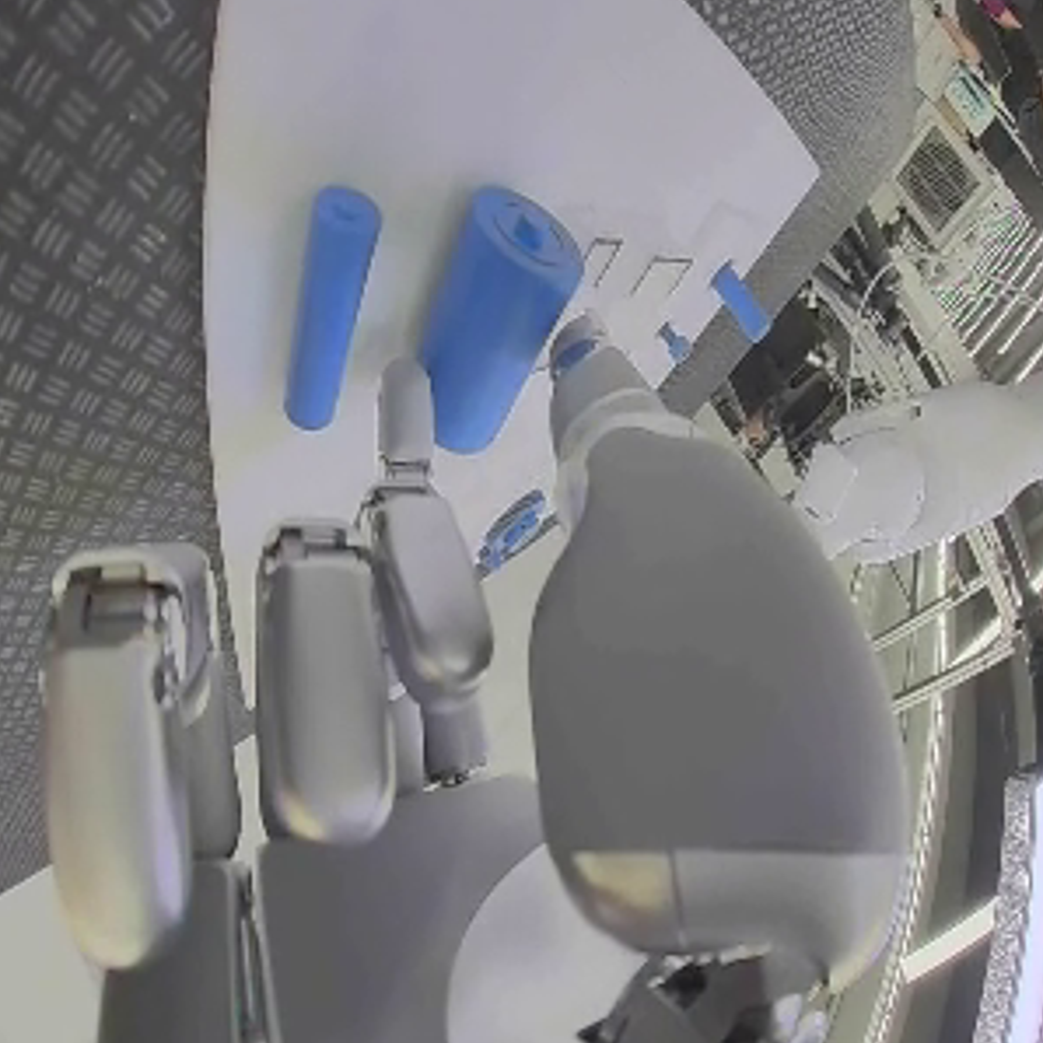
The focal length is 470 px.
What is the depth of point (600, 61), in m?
0.107
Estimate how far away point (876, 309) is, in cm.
61.8
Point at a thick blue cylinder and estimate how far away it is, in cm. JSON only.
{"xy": [498, 313], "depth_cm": 11.5}
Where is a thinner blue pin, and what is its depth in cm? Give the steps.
Location: (334, 306)
Edges: (310, 430), (350, 191)
Apparent span = sqrt((350 - 310)^2 + (430 - 191)^2) = 242 px
Physical span ≈ 5.0 cm
Distance = focal length * physical span / apparent span = 470 * 5.0 / 242 = 9.7 cm
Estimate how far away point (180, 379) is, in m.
0.101
